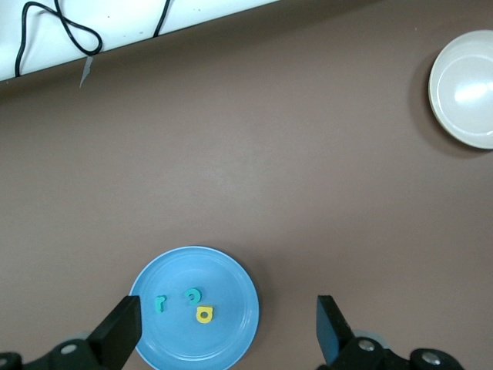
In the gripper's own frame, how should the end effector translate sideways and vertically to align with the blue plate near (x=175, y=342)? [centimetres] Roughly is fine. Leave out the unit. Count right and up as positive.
[-10, -20]
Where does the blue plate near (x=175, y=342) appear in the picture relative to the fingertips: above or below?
below
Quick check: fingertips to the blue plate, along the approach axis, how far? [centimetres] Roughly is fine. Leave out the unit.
28
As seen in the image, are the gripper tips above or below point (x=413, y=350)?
above
